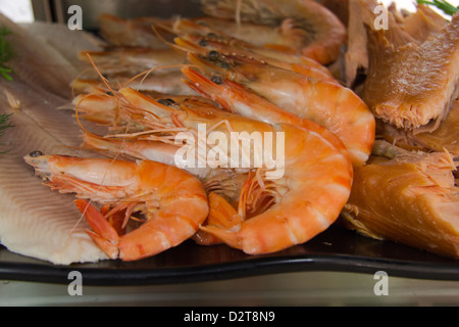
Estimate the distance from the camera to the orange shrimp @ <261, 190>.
29.0 centimetres

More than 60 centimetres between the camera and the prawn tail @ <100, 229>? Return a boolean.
false

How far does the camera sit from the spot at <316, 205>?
27.4 centimetres

